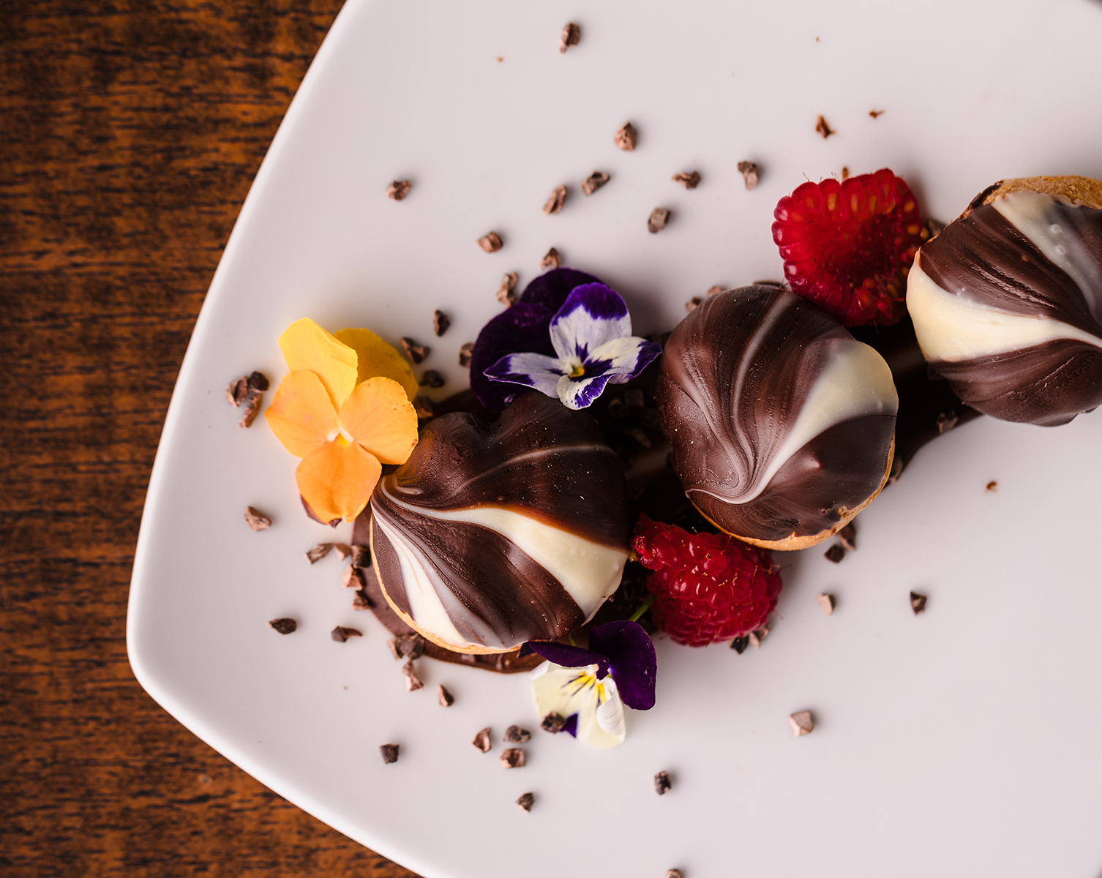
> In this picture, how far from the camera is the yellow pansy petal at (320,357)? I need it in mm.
~133 millimeters
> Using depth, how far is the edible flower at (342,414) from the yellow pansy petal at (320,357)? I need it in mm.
~10 millimeters
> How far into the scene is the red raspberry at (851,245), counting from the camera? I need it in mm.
~129 millimeters
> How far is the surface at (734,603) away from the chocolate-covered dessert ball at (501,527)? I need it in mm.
~37 millimeters
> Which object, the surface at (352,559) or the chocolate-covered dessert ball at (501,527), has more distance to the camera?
The surface at (352,559)
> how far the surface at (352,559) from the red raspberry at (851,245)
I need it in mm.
~91 millimeters
